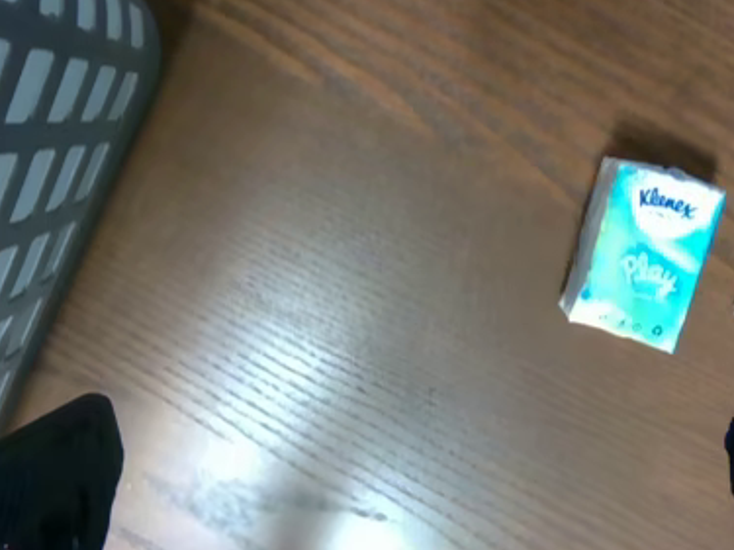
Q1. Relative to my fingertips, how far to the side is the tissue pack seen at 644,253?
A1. right: 9.8 centimeters

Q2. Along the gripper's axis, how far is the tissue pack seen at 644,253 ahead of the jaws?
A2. 16.7 centimeters

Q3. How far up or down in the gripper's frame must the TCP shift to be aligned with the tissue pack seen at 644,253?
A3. down: 6.7 centimeters

